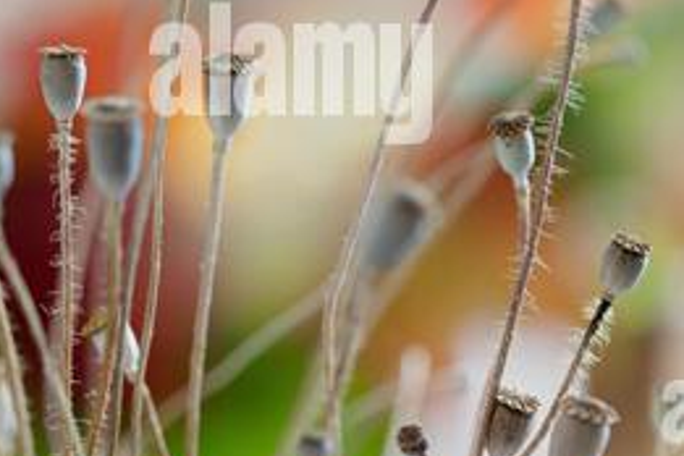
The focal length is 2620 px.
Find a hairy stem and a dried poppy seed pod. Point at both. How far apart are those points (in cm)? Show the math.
Hairy stem: pixel (525, 271), depth ≈ 42.7 cm
Dried poppy seed pod: pixel (114, 145), depth ≈ 39.3 cm
Gap across the image ≈ 6.8 cm
Depth gap = 42.7 - 39.3 = 3.4 cm
Total distance = √(gap across the image² + depth gap²) = √(6.8² + 3.4²) = 7.6 cm
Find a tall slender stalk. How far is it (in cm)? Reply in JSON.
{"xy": [155, 263], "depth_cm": 43.3}
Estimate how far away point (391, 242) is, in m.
0.43
